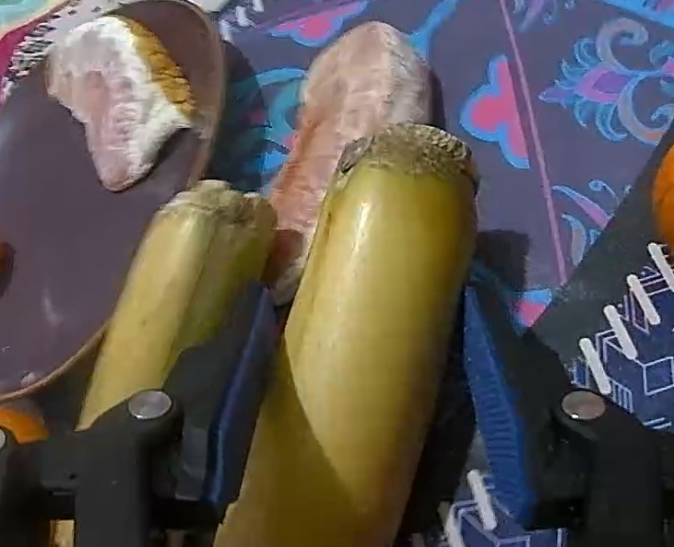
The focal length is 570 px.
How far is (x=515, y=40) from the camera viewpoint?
166 mm

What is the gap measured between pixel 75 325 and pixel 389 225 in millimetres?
132

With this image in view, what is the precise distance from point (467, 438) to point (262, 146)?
0.120m

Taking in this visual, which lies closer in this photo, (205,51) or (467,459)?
(467,459)

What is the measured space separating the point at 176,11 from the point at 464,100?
13.6 cm

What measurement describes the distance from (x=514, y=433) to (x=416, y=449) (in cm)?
3.5

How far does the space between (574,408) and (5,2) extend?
1.991ft

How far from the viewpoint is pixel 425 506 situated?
0.125 m

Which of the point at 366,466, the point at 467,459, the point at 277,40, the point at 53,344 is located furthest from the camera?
the point at 277,40

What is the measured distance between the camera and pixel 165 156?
0.200 m

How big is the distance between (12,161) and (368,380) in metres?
0.239

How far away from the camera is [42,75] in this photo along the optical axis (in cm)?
26.2

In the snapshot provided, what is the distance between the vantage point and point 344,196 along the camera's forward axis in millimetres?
116

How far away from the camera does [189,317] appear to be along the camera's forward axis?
132 mm

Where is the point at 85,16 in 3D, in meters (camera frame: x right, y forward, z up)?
(-0.191, 0.359, 0.181)

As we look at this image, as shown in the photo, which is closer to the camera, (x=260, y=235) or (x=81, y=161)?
(x=260, y=235)

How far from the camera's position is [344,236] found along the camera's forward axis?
11.3cm

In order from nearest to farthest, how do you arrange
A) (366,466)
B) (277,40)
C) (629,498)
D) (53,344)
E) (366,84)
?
1. (629,498)
2. (366,466)
3. (366,84)
4. (53,344)
5. (277,40)

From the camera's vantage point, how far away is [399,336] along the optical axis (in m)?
0.108

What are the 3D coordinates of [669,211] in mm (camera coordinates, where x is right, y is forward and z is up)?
(70, 105, 10)

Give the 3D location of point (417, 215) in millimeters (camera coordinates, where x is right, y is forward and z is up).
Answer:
(16, 111, 11)

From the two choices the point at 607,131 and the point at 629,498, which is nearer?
the point at 629,498

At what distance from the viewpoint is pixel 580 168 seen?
14.2 centimetres
